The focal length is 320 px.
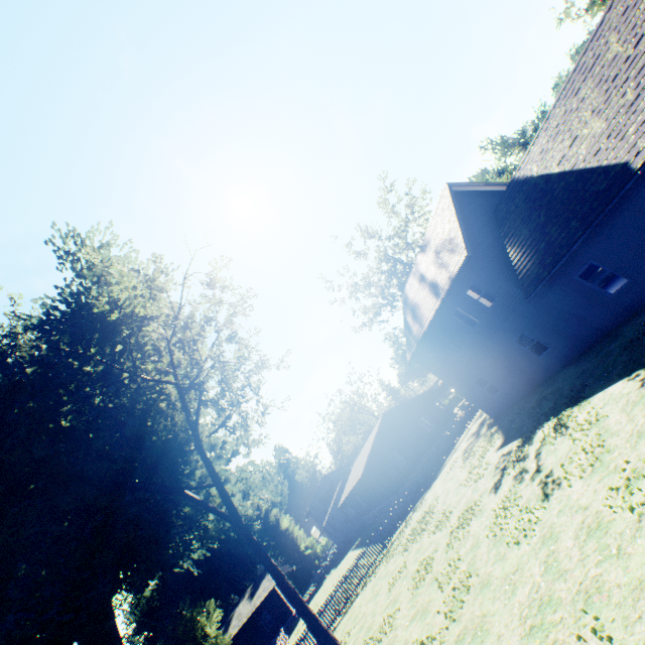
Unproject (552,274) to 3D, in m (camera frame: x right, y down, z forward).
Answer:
(10.11, -2.10, 14.16)

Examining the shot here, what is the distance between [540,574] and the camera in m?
7.06

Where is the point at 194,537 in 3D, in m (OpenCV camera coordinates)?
(-9.79, 16.40, 24.58)

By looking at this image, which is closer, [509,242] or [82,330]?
[509,242]

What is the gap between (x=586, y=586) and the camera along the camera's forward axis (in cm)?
581

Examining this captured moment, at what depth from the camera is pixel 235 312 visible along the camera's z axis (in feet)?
58.8

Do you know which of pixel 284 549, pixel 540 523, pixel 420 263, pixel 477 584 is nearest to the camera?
pixel 540 523

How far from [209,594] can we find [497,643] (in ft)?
177

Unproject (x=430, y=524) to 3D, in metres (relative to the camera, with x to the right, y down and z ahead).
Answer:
(5.87, 10.95, 17.47)

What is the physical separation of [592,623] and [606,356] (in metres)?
10.6

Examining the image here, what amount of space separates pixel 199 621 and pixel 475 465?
20261 mm

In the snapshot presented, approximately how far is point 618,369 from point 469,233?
10368 mm

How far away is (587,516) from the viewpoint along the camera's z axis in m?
7.08

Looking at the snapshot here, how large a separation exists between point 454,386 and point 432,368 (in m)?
1.93

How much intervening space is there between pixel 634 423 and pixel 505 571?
4.94 m

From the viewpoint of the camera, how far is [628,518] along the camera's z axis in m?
6.05

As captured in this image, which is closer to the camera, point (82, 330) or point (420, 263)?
point (82, 330)

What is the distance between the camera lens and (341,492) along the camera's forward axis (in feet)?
168

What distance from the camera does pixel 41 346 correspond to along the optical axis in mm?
10930

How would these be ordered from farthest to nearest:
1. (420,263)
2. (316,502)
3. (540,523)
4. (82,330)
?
(316,502) > (420,263) > (82,330) > (540,523)

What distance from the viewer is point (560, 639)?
18.0 feet

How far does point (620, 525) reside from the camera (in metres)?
6.10

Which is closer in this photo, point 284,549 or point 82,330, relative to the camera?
point 82,330
